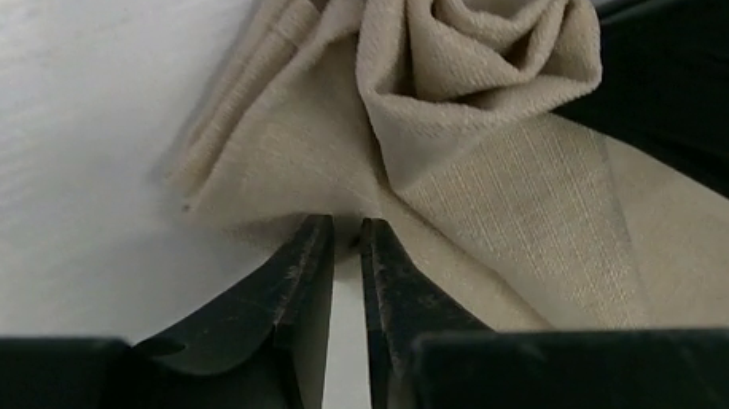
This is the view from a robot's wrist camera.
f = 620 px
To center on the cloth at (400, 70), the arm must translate right.
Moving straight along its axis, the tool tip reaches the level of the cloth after 1.5 cm.
